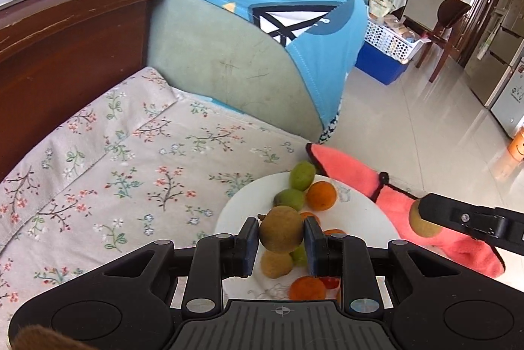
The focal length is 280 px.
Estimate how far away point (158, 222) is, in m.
0.247
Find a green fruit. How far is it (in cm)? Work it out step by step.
Position in the image: (302, 174)
Endpoints: (290, 171), (313, 179)
Apparent size = sqrt((313 - 290)**2 + (179 - 171)**2) = 24 px
Real size ~ 2.7 cm
Depth = focal length * real size / apparent size = 280 * 2.7 / 24 = 31.5 cm
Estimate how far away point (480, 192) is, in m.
1.131
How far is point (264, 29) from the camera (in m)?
0.346
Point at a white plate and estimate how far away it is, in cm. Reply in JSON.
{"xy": [353, 214], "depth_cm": 31.6}
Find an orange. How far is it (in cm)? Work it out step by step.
Position in the image: (321, 195)
Endpoints: (309, 206), (333, 186)
Apparent size = sqrt((333 - 309)**2 + (206 - 186)**2) = 31 px
Real size ~ 3.3 cm
Depth = focal length * real size / apparent size = 280 * 3.3 / 31 = 29.8 cm
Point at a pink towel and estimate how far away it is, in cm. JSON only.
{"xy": [476, 255], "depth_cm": 29.5}
